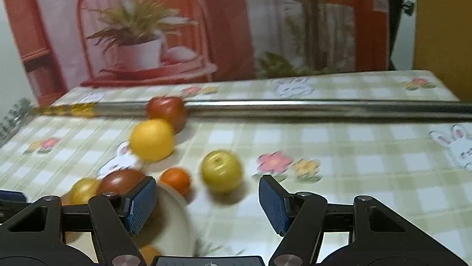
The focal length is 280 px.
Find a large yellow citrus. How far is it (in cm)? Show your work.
Pixel: (151, 137)
Edges: (129, 140), (173, 140)
Size in pixels = 173 - 129 = 44 px
Actual size ≈ 5.9 cm
Depth = focal length · actual size / size in pixels = 280 · 5.9 / 44 = 37.5 cm
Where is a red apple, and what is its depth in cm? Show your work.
Pixel: (170, 109)
Edges: (149, 99), (186, 119)
Size in pixels = √((186 - 149)² + (119 - 99)²) = 42 px
Actual size ≈ 6.3 cm
Depth = focal length · actual size / size in pixels = 280 · 6.3 / 42 = 42.0 cm
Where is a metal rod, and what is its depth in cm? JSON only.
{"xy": [207, 109], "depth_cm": 43.5}
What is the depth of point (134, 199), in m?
0.11
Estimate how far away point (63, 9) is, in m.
0.75
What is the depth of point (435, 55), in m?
0.43
